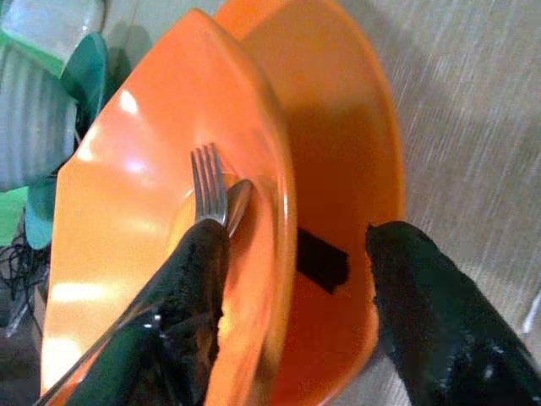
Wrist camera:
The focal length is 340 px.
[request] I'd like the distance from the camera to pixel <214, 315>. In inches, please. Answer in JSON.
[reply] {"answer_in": 2.9}
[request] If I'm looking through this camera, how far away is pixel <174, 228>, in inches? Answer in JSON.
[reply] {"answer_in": 8.2}
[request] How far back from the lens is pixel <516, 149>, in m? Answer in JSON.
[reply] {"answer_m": 0.102}
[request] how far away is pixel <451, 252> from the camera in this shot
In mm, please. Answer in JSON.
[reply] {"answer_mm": 110}
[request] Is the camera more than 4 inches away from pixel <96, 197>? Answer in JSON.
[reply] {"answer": true}
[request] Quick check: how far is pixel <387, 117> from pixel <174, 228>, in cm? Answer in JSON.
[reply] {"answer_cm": 13.8}
